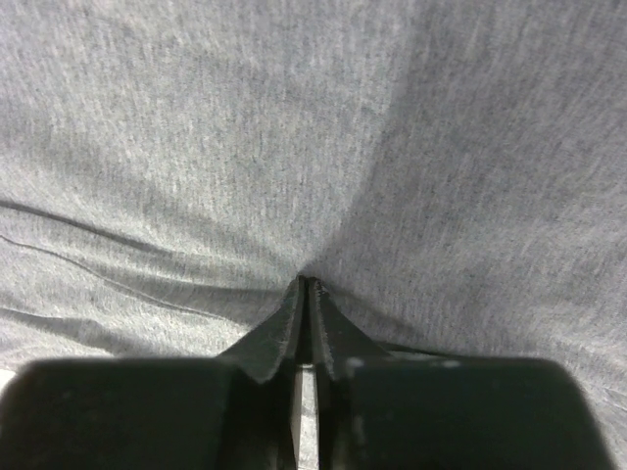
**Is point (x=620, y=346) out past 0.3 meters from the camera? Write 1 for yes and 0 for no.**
0

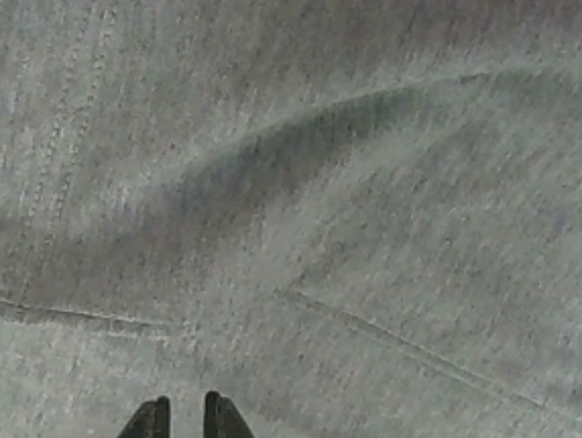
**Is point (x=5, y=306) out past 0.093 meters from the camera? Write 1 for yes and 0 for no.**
1

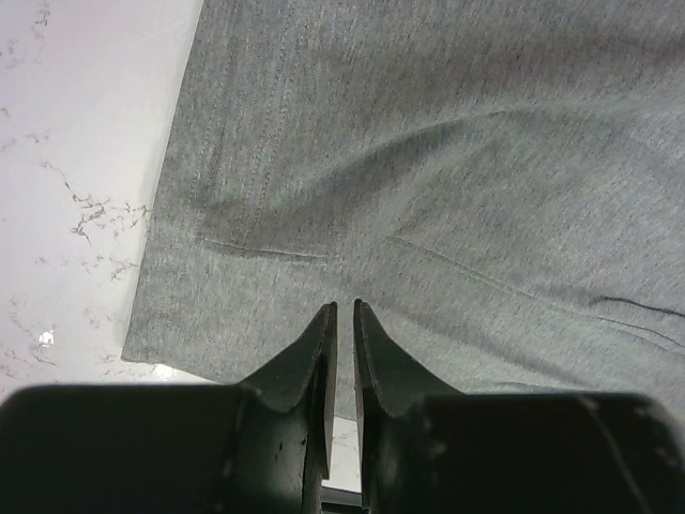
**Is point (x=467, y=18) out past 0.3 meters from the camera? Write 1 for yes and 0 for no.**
0

